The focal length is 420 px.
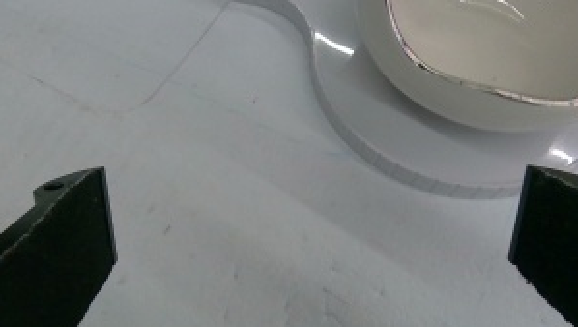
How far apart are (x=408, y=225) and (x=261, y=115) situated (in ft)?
0.326

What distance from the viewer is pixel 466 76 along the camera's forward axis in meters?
0.233

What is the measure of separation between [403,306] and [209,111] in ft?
0.477

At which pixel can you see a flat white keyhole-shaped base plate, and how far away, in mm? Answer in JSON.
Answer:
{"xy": [397, 142], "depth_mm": 220}

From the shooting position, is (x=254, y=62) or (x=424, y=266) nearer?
(x=424, y=266)

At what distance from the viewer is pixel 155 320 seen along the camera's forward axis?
0.194 meters

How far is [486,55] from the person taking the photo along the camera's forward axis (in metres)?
0.237

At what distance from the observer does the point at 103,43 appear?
0.263 m

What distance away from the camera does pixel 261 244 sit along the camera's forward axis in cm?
20.9

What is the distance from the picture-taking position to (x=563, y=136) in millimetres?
221

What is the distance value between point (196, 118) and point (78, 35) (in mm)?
104

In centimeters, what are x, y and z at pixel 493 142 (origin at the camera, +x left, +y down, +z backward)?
(-10.4, -1.1, -22.0)

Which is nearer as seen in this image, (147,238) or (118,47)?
(147,238)

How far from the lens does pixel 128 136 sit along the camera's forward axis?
0.235m

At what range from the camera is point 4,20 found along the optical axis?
0.893 ft

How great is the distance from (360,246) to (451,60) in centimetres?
11.5

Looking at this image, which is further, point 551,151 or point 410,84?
point 551,151

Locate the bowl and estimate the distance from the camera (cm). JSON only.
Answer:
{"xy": [524, 22], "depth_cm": 23.7}

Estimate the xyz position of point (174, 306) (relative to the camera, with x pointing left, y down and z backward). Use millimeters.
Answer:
(54, 68, -197)
